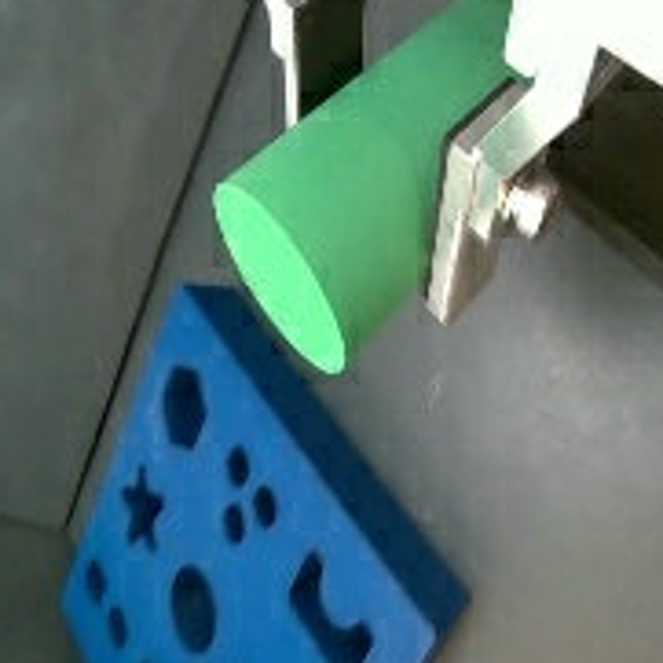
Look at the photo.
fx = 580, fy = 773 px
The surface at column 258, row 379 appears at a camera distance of 350 mm.
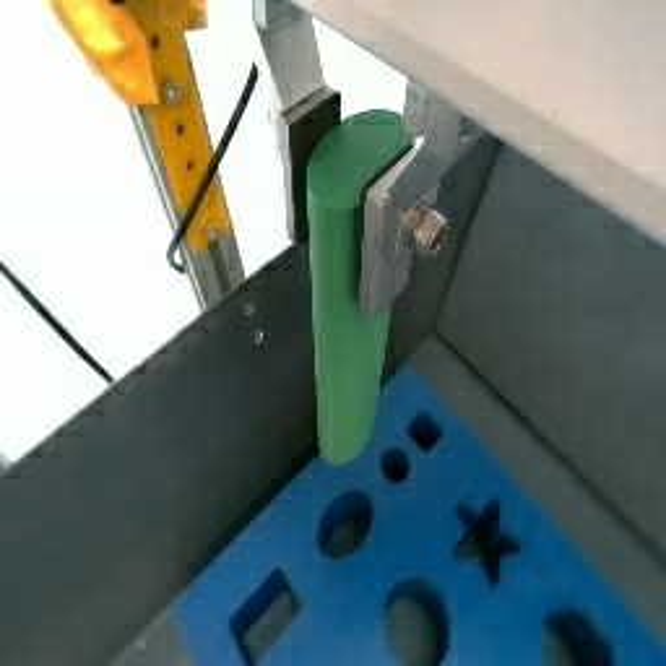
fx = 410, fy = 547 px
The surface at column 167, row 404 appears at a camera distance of 270 mm.
